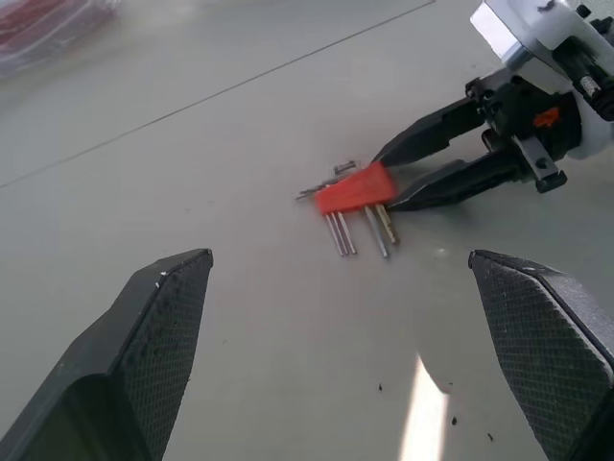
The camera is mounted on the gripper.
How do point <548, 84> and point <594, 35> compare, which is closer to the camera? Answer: point <594, 35>
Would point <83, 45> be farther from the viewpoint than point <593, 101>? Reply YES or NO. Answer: YES
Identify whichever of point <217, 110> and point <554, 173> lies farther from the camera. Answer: point <217, 110>
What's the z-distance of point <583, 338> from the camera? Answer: 0.061 m
